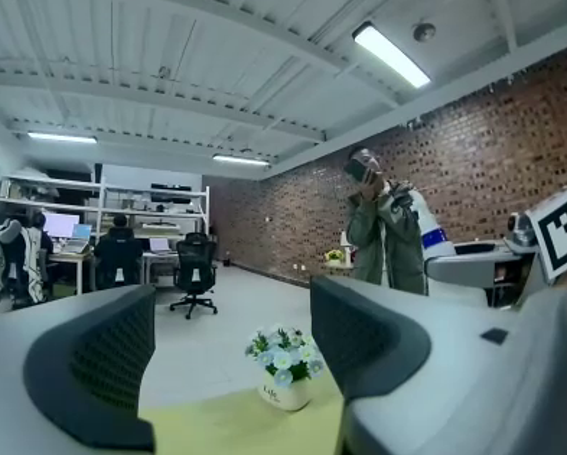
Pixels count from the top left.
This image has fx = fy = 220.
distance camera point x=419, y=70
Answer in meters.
1.738 meters
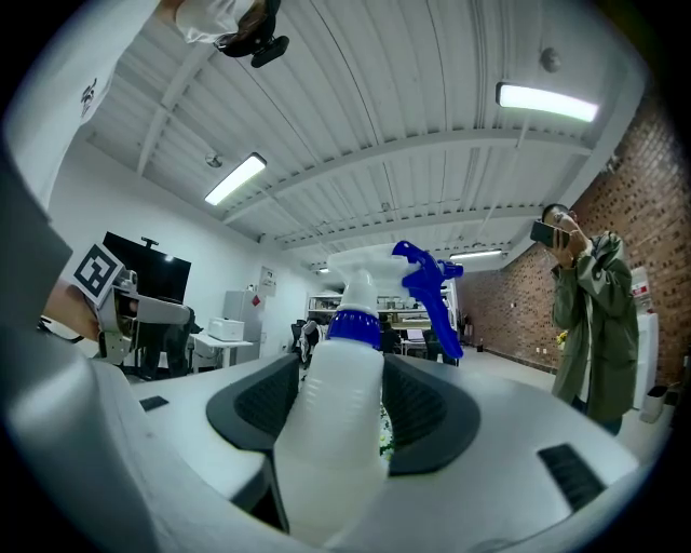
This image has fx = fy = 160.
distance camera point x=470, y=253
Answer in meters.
3.074 meters
